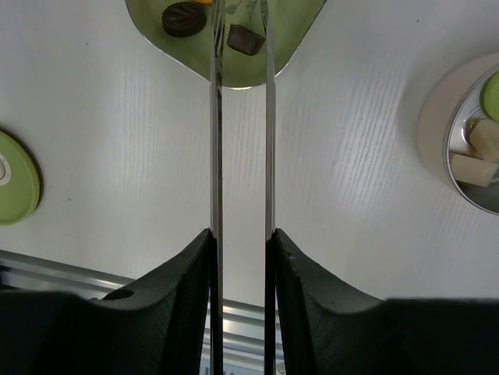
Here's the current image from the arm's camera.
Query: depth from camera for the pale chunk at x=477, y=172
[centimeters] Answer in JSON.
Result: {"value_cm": 25.0}
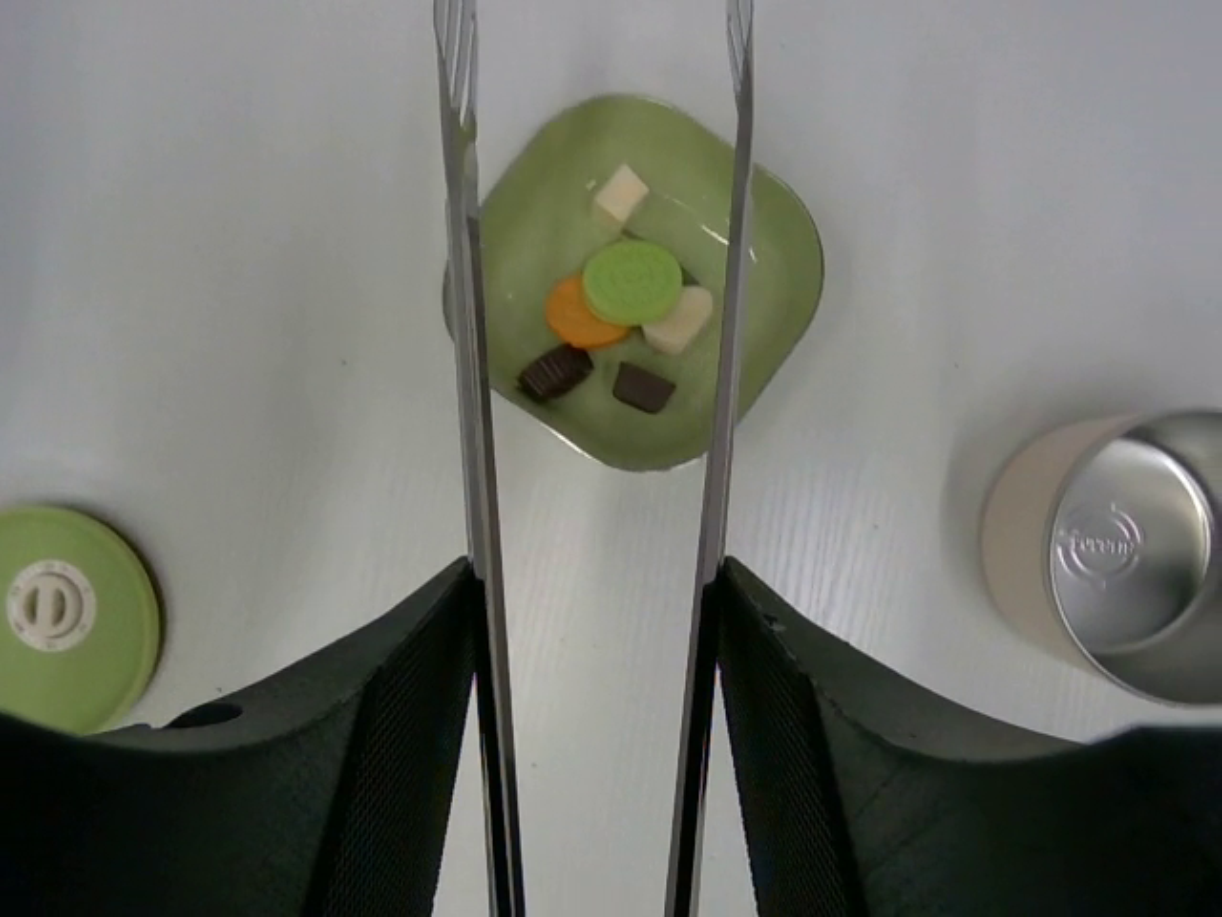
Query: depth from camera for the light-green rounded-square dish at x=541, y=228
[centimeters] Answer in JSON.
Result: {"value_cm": 34.1}
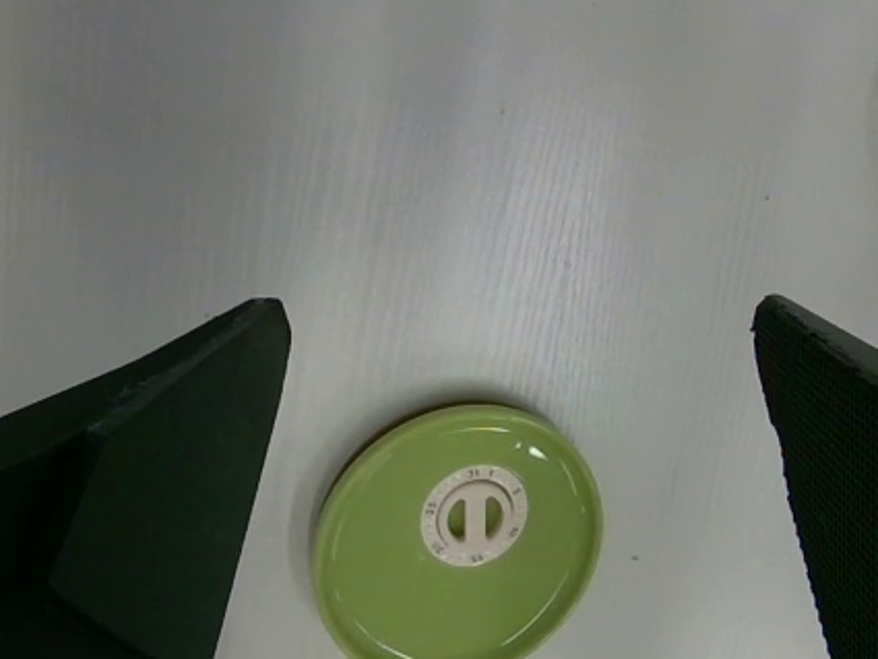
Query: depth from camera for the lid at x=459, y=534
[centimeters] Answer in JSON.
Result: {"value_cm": 31.3}
